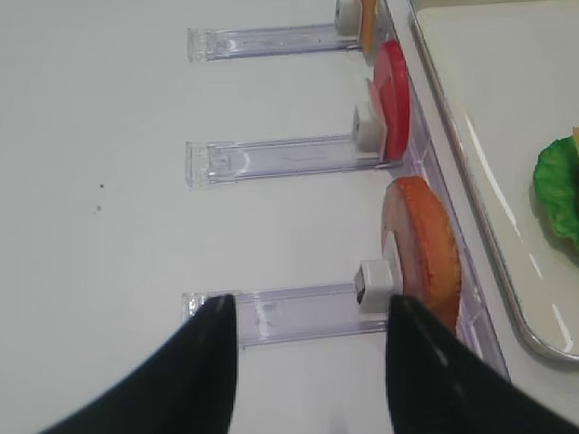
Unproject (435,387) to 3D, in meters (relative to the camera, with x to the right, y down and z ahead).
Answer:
(0.023, 0.026, 0.083)

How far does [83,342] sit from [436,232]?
8.55 inches

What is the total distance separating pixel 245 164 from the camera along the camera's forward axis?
39.7cm

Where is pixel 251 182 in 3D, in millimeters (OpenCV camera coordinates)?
(-28, -25, 388)

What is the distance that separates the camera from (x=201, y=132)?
416 millimetres

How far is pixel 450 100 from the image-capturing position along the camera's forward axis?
0.43 metres

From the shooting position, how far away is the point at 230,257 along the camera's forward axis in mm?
354

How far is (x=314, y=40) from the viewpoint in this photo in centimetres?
47.2

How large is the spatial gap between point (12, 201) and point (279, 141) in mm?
195

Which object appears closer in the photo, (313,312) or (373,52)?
(313,312)

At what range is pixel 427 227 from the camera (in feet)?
0.83

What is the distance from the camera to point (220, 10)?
50.1 cm

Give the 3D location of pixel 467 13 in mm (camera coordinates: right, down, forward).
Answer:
(168, -193, 492)

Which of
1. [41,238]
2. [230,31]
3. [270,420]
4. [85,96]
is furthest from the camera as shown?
[230,31]

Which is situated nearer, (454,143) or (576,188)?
(576,188)

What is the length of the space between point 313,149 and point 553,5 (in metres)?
0.29

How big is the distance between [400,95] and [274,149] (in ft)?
0.37

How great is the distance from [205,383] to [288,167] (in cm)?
31.0

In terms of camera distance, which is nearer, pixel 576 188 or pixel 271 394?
pixel 271 394

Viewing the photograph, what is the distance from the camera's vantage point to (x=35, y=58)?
0.47 meters

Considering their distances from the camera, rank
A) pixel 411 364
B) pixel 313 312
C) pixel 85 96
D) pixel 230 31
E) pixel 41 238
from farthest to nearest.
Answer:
pixel 230 31
pixel 85 96
pixel 41 238
pixel 313 312
pixel 411 364

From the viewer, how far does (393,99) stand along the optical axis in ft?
1.10

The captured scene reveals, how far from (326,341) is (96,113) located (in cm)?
26.2
